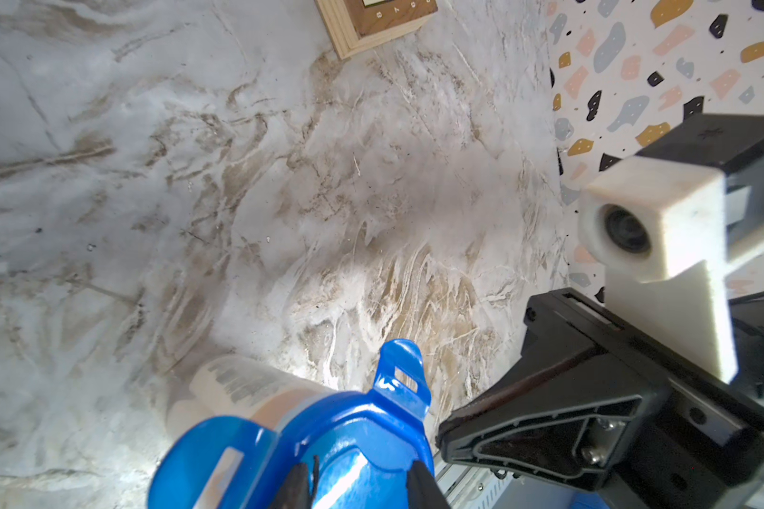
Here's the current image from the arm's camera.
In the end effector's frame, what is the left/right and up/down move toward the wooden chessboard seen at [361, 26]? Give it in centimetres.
Move 0.1 cm to the right and 15.3 cm up.

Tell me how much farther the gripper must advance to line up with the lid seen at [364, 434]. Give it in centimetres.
Estimated 1.4 cm.

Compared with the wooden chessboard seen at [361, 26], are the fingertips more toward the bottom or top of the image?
The fingertips are nearer the bottom of the image than the wooden chessboard seen at [361, 26].

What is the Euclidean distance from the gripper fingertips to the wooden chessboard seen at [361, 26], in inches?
Estimated at 11.7 in.

